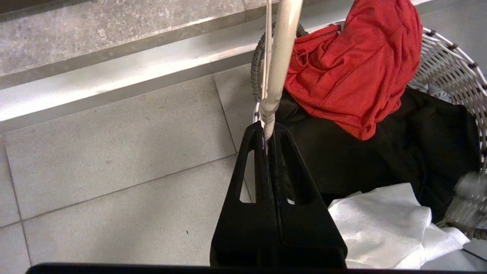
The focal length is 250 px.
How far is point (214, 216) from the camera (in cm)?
67.8
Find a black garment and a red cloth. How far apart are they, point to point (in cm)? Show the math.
Black garment: pixel (420, 151), depth ≈ 37.6 cm
Red cloth: pixel (352, 71), depth ≈ 33.6 cm
Difference in the image plane ≈ 16.6 cm
Depth difference = 37.6 - 33.6 = 4.0 cm
Distance = √(difference in the image plane² + depth difference²) = √(16.6² + 4.0²) = 17.1 cm
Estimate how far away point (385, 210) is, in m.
0.327
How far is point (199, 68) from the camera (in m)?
0.649
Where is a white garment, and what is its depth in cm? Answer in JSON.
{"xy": [393, 238], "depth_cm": 29.6}
